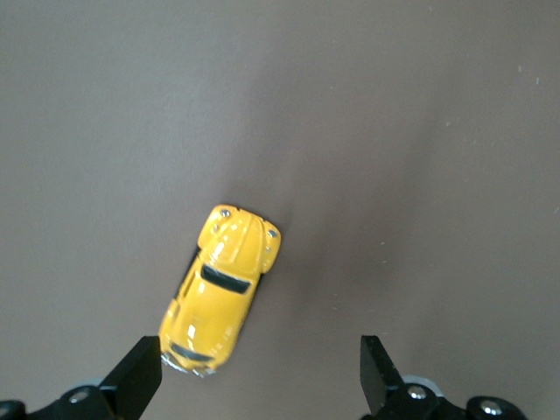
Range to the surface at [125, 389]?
Around 12cm.

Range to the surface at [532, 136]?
Around 23cm.

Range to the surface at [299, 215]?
Around 22cm.

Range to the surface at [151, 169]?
Around 21cm.

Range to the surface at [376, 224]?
Around 23cm.

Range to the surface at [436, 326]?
Around 25cm.

